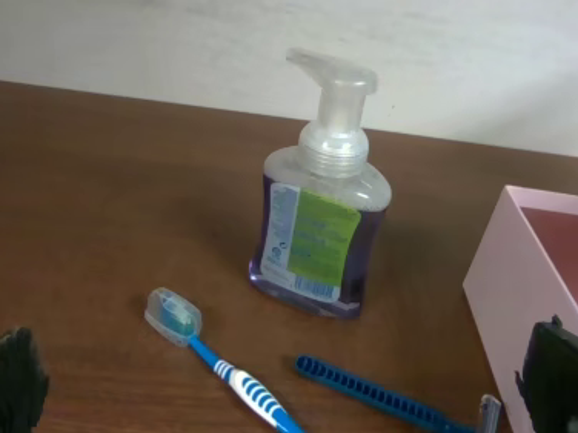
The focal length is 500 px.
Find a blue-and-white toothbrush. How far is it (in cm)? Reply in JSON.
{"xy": [171, 312], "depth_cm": 30.1}
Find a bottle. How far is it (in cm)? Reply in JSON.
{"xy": [328, 192], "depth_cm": 29.1}
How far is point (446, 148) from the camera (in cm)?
61.6
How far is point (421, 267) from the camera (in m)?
0.403
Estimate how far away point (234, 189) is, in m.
0.467
